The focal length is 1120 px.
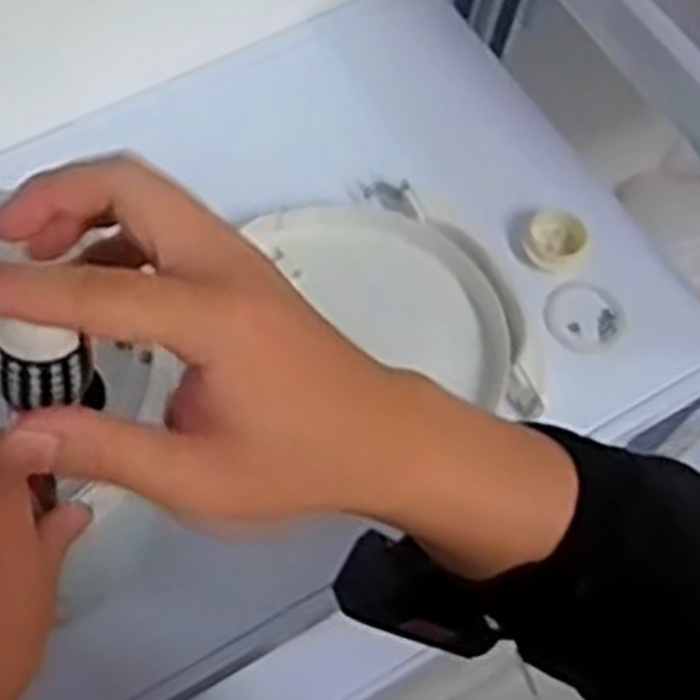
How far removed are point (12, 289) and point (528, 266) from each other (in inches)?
21.49

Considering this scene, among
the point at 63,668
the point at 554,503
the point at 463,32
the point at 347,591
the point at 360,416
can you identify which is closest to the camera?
the point at 360,416

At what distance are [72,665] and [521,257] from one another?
0.414 m

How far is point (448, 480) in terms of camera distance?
1.297 ft

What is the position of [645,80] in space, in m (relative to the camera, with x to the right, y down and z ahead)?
(0.202, -0.185, 0.785)

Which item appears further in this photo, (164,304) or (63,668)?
(63,668)

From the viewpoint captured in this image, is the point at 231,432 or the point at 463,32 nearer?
the point at 231,432

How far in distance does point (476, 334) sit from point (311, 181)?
0.167m

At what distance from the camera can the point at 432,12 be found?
0.893 meters

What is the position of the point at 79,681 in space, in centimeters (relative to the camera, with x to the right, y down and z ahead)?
(-15.5, 19.0, 64.1)

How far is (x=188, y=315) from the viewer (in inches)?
13.17

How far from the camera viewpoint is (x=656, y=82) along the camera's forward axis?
30.84 inches

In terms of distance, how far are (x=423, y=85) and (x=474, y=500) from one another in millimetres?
531

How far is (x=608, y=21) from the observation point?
0.803m

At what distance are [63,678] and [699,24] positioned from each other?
61.5cm

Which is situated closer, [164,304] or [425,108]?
[164,304]

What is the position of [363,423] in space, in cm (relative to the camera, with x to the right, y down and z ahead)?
(0.4, 2.4, 37.4)

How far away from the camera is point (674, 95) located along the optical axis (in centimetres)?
78.2

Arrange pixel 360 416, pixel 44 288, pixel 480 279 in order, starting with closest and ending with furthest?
pixel 44 288 < pixel 360 416 < pixel 480 279

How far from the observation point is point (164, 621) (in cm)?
66.1

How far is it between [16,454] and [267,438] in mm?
77

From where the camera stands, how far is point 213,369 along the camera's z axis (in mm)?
338

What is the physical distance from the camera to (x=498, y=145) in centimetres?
85.9
